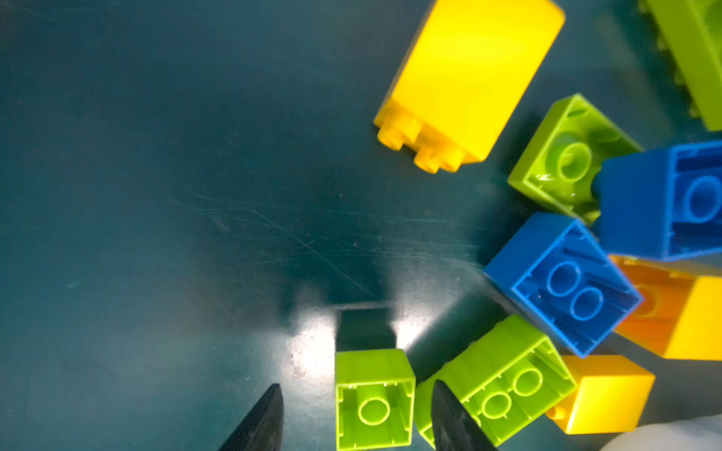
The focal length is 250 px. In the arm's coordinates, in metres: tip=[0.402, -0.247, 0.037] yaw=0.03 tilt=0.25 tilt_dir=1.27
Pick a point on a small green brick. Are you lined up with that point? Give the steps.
Small green brick: pixel (373, 398)
Where the gripper would land: (352, 372)
Gap right in the image ≈ 0.008 m
Gap up in the image ≈ -0.007 m
Image right, in the arm's axes = (cos(yaw), sin(yaw)) = (cos(0.03), sin(0.03)) = (1.000, 0.030)
Image up, in the arm's axes = (-sin(yaw), cos(yaw)) = (-0.030, 1.000)
Move = gap right * image right + gap up * image up = 0.008 * (1.000, 0.030) + (-0.007) * (-0.030, 1.000) = (0.008, -0.007) m
Goal = tip + move = (0.402, -0.247) + (0.008, -0.007) = (0.410, -0.254) m
Length of the move = sqrt(0.008^2 + (-0.007)^2) = 0.011 m
Lined up (within 0.02 m)? 0.011 < 0.02, so yes
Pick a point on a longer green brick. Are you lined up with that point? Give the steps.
Longer green brick: pixel (504, 379)
Where the gripper would land: (352, 372)
Gap right in the image ≈ 0.066 m
Gap up in the image ≈ -0.007 m
Image right, in the arm's axes = (cos(yaw), sin(yaw)) = (cos(0.03), sin(0.03)) = (1.000, 0.030)
Image up, in the arm's axes = (-sin(yaw), cos(yaw)) = (-0.030, 1.000)
Move = gap right * image right + gap up * image up = 0.066 * (1.000, 0.030) + (-0.007) * (-0.030, 1.000) = (0.066, -0.005) m
Goal = tip + move = (0.402, -0.247) + (0.066, -0.005) = (0.468, -0.252) m
Length of the move = sqrt(0.066^2 + (-0.005)^2) = 0.066 m
Lined up (within 0.02 m)? 0.066 >= 0.02, so no
